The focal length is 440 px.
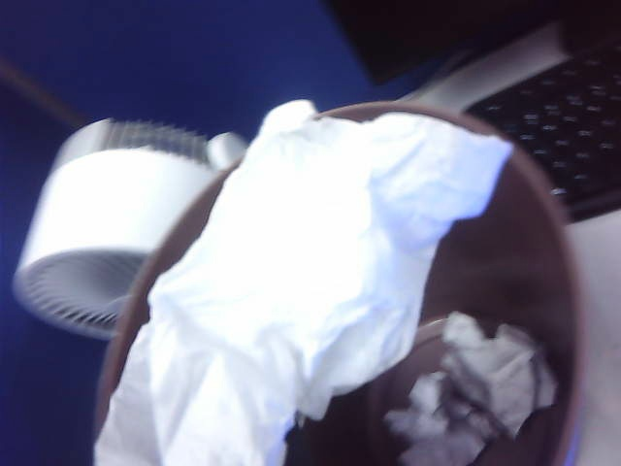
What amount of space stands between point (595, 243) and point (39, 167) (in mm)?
552

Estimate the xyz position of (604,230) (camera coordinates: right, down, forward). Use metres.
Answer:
(0.231, -0.003, 0.358)

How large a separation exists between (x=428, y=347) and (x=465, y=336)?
0.039 metres

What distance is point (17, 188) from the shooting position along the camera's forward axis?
0.455m

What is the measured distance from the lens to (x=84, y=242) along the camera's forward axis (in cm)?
33.5

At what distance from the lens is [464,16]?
1.065 ft

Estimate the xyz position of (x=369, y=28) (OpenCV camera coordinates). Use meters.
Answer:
(0.037, -0.152, 0.327)

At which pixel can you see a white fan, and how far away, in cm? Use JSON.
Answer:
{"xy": [108, 234], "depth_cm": 34.0}

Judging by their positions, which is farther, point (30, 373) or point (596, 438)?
point (30, 373)

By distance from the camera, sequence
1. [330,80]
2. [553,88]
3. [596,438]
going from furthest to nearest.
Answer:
[330,80]
[553,88]
[596,438]

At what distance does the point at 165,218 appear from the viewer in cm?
35.8

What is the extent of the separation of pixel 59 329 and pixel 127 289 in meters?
0.113

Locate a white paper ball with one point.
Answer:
(310, 292)

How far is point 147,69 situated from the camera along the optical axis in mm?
503

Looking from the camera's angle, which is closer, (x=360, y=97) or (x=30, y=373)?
(x=30, y=373)

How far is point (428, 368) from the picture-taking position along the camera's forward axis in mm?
356

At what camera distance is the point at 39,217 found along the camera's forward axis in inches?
14.55

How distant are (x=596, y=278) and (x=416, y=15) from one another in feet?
0.798

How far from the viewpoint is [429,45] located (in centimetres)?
34.2

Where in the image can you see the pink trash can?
[543, 244]
